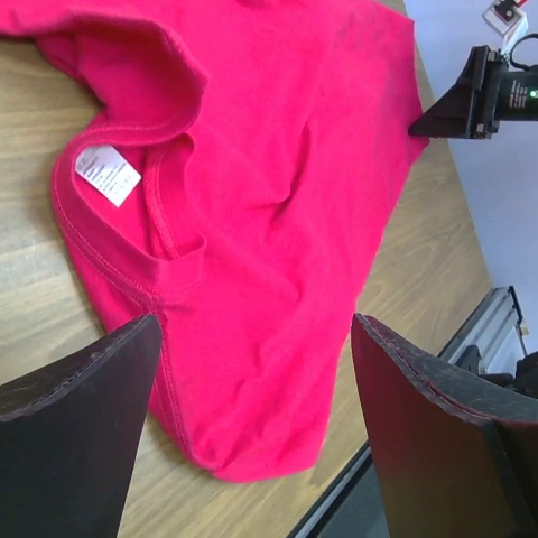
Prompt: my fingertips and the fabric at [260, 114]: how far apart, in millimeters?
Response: Approx. 253 mm

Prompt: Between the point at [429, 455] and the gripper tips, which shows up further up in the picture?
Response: The gripper tips

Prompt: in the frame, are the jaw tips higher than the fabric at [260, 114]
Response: No

